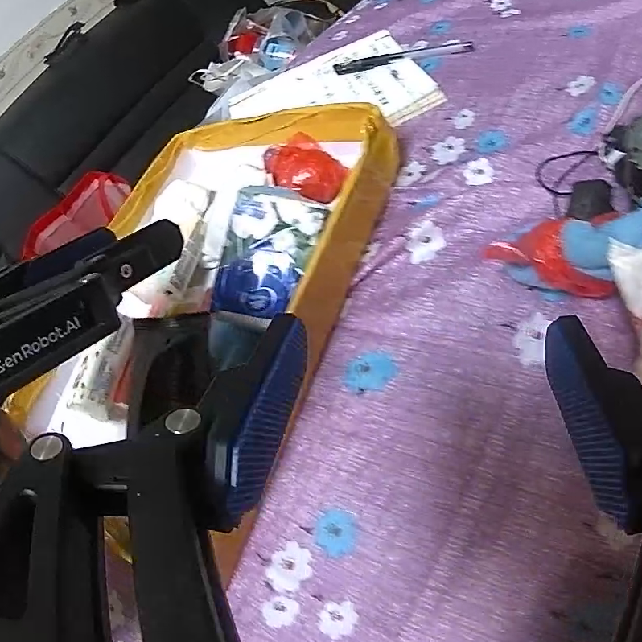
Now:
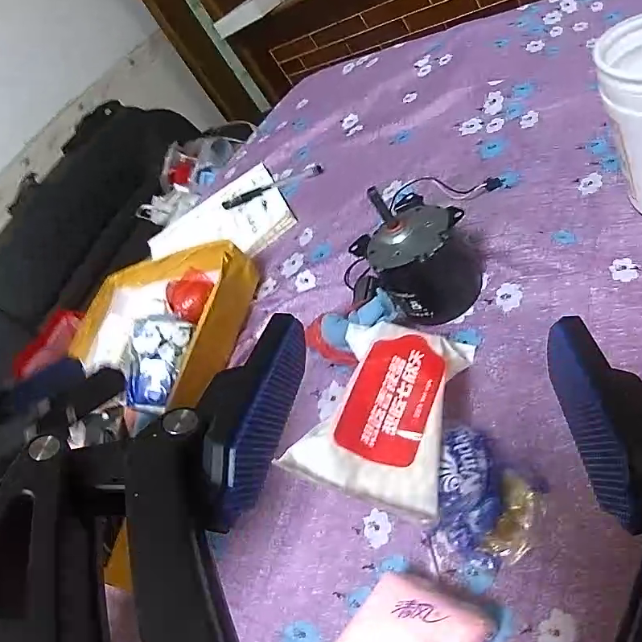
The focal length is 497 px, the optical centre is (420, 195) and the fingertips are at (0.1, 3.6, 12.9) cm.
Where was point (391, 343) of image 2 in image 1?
out of view
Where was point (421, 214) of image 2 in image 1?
out of view
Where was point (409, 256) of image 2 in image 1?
out of view
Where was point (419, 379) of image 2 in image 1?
out of view
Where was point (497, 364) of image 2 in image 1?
out of view
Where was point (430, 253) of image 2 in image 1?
out of view
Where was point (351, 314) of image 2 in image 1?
[604, 227]
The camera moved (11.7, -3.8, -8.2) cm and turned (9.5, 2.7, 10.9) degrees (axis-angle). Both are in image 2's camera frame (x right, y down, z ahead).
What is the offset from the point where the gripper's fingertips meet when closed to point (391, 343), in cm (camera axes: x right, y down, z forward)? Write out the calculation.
Match in image 1: out of view, so can't triangulate
Depth ~ 25.2 cm
Right of the camera ~ -1.5 cm
Down from the camera ~ 7.8 cm
From the fingertips = (right, down, depth) - fingertips = (-1.5, 7.8, 25.2) - (0.1, 3.6, 12.9) = (-1.6, 4.2, 12.3) cm
Would closing now pinch that exact spot? no
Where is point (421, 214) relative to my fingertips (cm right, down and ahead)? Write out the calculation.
Match in image 1: out of view, so can't triangulate
Depth ~ 31.3 cm
Right of the camera = (x - centre x) * depth / focal length = (421 - 420) * 31.3 / 497 = 0.1 cm
Down from the camera = (y - centre y) * depth / focal length = (214 - 195) * 31.3 / 497 = 1.2 cm
From the fingertips = (right, down, depth) - fingertips = (0.1, 1.2, 31.3) - (0.1, 3.6, 12.9) = (0.0, -2.4, 18.4) cm
Would closing now pinch that exact spot? no
